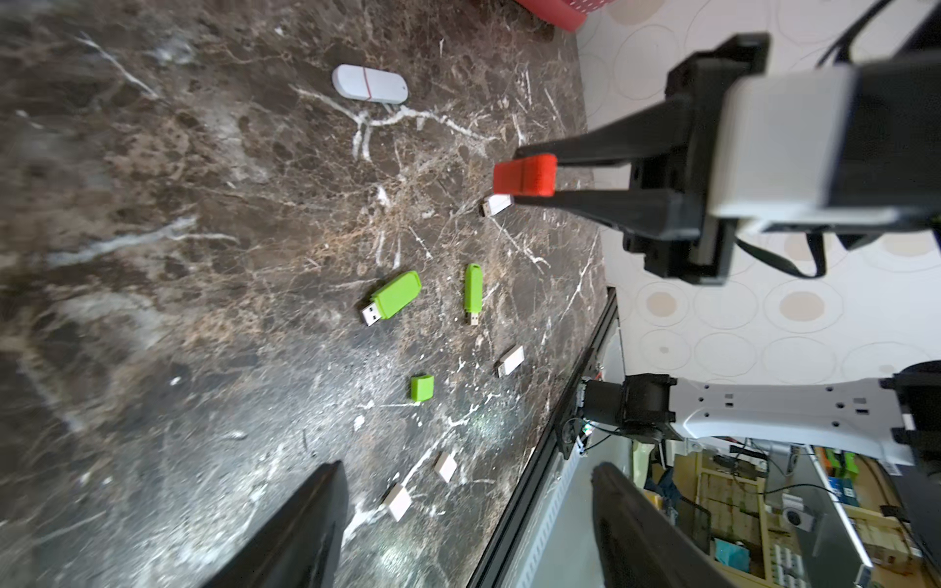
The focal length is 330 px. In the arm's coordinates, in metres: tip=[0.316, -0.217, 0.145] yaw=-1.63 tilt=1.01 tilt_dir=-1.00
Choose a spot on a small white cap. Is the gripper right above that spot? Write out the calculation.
Small white cap: pixel (446, 466)
Spot straight below the gripper: (268, 403)
Error right in the picture ≈ 0.141 m
Error up in the picture ≈ -0.078 m
Picture right, in the arm's axes = (cos(yaw), sin(yaw)) = (cos(-1.63), sin(-1.63)) = (-0.059, -0.998)
Picture up, in the arm's axes = (-sin(yaw), cos(yaw)) = (0.998, -0.059)
Move = error right × picture right + error up × picture up = 0.141 × (-0.059, -0.998) + (-0.078) × (0.998, -0.059) = (-0.086, -0.136) m
Goal = tip + move = (0.316, -0.217) + (-0.086, -0.136) = (0.230, -0.353) m
Length of the move = √((-0.086)² + (-0.136)²) = 0.161 m
Lined up (within 0.02 m)? 0.161 ≥ 0.02, so no
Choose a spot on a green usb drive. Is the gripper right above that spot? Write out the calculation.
Green usb drive: pixel (390, 299)
Spot straight below the gripper: (268, 403)
Error right in the picture ≈ 0.074 m
Error up in the picture ≈ 0.054 m
Picture right, in the arm's axes = (cos(yaw), sin(yaw)) = (cos(-1.63), sin(-1.63)) = (-0.059, -0.998)
Picture up, in the arm's axes = (-sin(yaw), cos(yaw)) = (0.998, -0.059)
Move = error right × picture right + error up × picture up = 0.074 × (-0.059, -0.998) + 0.054 × (0.998, -0.059) = (0.050, -0.077) m
Goal = tip + move = (0.316, -0.217) + (0.050, -0.077) = (0.366, -0.294) m
Length of the move = √(0.050² + (-0.077)²) = 0.092 m
Lined up (within 0.02 m)? 0.092 ≥ 0.02, so no
